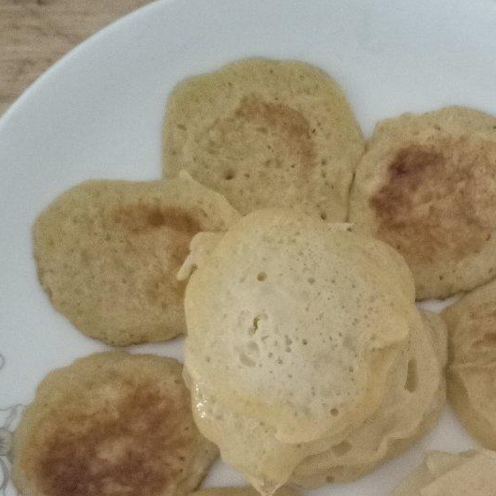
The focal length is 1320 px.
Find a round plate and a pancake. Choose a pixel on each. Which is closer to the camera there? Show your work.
Round plate: at (29, 342), depth ≈ 43.0 cm
Pancake: at (291, 338), depth ≈ 39.0 cm
Comparison: 39.0 < 43.0
Closer to the camera: pancake
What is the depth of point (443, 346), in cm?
43.3
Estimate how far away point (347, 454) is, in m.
0.418
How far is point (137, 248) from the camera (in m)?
0.426
